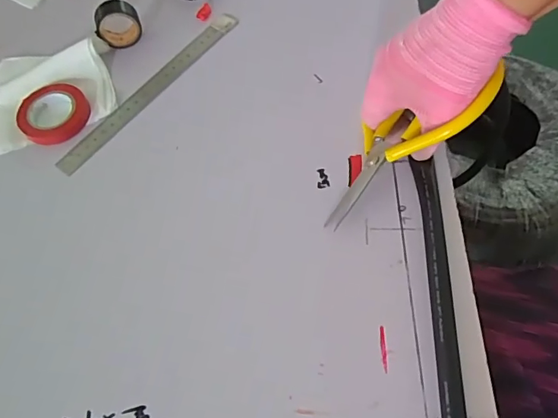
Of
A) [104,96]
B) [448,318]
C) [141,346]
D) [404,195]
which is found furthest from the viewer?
[141,346]

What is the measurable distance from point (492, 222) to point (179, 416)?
658 millimetres

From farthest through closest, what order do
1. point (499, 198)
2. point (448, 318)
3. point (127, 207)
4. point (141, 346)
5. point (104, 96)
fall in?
point (499, 198), point (127, 207), point (141, 346), point (104, 96), point (448, 318)

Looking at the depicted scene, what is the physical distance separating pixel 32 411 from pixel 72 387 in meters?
0.04

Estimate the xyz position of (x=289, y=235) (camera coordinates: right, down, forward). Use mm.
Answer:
(13, 35, 594)

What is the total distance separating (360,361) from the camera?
20.24 inches

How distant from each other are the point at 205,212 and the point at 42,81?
0.817 feet

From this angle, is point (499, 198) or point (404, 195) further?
point (499, 198)

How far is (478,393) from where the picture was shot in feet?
0.94

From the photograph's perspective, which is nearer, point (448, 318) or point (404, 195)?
point (448, 318)

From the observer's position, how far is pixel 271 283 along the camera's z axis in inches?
22.53

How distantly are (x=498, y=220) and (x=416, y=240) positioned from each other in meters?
0.60

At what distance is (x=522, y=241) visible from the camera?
849 mm

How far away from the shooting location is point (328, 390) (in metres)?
0.49

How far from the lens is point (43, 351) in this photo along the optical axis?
490 millimetres

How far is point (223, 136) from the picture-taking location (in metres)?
0.59

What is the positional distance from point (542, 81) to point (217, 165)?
80.6cm

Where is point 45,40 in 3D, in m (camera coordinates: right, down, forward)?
(-0.238, -0.172, 0.459)

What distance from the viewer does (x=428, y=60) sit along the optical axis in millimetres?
290

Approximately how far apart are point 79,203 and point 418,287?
441 millimetres

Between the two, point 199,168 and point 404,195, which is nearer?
point 404,195

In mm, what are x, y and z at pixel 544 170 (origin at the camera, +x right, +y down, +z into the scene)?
(528, -76, 897)

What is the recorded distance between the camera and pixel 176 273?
1.871 ft
